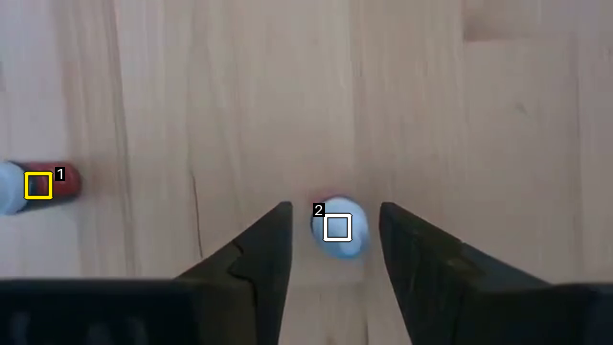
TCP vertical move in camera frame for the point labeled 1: Up.
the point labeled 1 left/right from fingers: Left: 10 cm.
